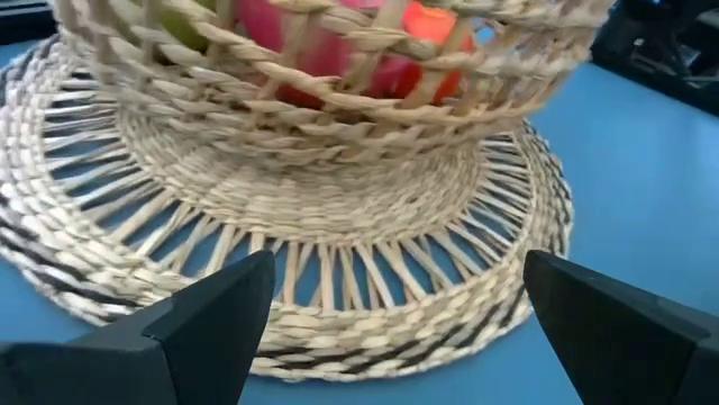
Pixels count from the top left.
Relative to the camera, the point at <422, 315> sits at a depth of 17 cm.
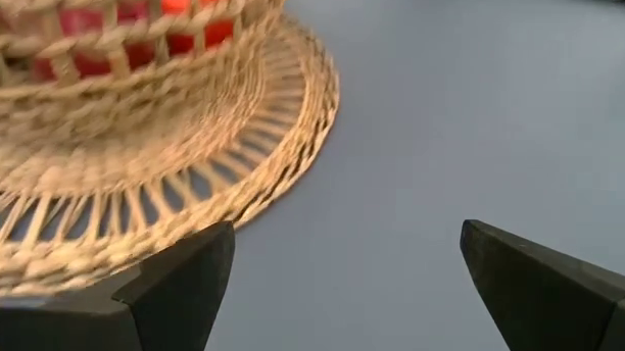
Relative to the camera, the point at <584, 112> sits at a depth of 31 cm.
